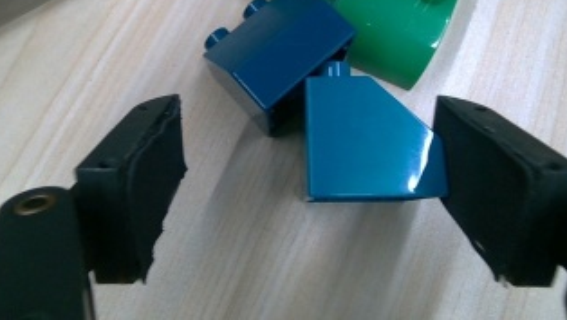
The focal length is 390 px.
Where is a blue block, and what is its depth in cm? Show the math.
Location: (374, 150)
Edges: (307, 131), (432, 131)
Size in pixels = 432 - 307 = 125 px
True size ~ 2.7 cm
Distance = focal length * true size / size in pixels = 390 * 2.7 / 125 = 8.4 cm
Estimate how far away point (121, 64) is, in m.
0.134
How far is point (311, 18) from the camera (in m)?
0.101
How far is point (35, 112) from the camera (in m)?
0.130
